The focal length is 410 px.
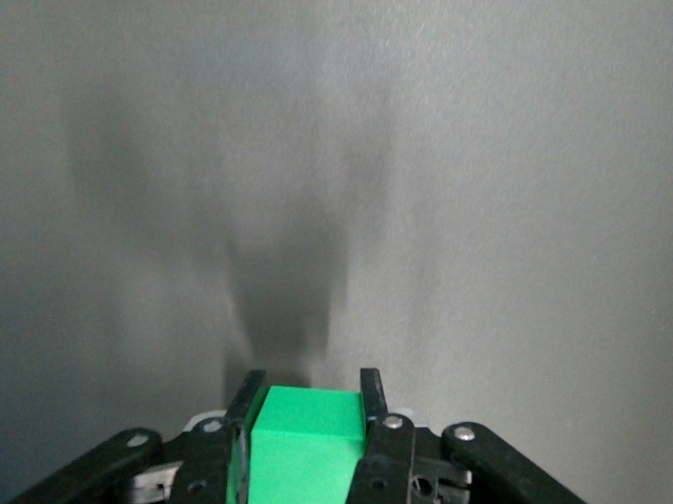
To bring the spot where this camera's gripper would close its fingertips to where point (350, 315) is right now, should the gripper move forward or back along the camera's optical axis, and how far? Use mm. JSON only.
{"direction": "forward", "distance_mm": 34}

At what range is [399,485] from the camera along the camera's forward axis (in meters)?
0.085

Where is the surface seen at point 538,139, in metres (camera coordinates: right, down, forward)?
(0.090, -0.053, 0.184)

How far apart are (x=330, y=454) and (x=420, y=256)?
0.103 metres

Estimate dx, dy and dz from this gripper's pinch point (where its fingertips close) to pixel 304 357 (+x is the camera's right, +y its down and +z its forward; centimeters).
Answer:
(-0.7, -1.2, 3.9)

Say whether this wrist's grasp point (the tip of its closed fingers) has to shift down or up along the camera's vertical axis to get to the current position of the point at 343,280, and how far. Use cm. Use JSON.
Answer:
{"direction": "up", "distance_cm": 5.1}

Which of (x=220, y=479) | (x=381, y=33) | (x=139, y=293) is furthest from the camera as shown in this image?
(x=139, y=293)

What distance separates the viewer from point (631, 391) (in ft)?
0.706

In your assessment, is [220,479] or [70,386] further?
[70,386]

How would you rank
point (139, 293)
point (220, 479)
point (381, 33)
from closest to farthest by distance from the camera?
point (220, 479) → point (381, 33) → point (139, 293)

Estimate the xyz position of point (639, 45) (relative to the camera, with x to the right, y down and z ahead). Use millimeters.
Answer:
(131, -92, 176)

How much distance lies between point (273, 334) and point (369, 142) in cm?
10.2

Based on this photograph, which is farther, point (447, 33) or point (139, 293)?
point (139, 293)

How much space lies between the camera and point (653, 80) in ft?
0.590

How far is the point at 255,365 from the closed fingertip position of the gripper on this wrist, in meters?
0.051

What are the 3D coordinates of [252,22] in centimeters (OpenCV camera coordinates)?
(-3.6, -9.8, 16.8)

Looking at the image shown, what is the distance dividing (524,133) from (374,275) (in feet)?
0.307

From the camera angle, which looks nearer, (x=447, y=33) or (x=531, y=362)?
(x=447, y=33)

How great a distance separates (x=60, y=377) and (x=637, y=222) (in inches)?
11.52

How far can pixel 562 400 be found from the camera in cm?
21.4

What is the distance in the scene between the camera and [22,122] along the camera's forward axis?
174 millimetres

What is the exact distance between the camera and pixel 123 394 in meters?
0.204

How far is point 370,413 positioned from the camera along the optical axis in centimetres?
12.7

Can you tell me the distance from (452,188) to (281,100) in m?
0.086

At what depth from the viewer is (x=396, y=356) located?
0.671 feet

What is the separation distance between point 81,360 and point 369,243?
0.500 feet

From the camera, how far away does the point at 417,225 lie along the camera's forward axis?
190 mm
